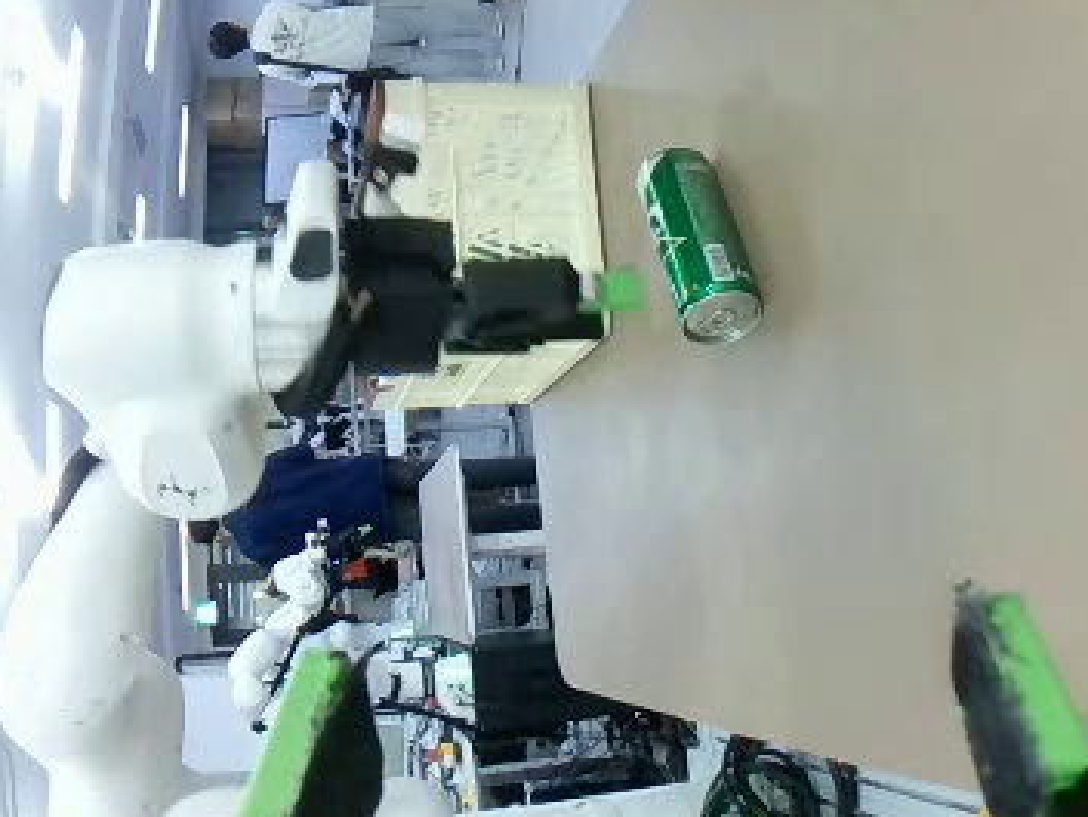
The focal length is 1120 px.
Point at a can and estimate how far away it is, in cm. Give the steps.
Location: (698, 238)
Edge pixels: (667, 148), (731, 341)
Span in the image = sqrt((731 - 667)**2 + (341 - 148)**2) = 203 px
Actual span ~ 13.0 cm
Distance from the camera = focal length * actual span / span in the image = 1120 * 13.0 / 203 = 71.7 cm
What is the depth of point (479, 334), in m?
0.62
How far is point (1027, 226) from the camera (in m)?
0.45
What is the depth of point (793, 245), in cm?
64.9
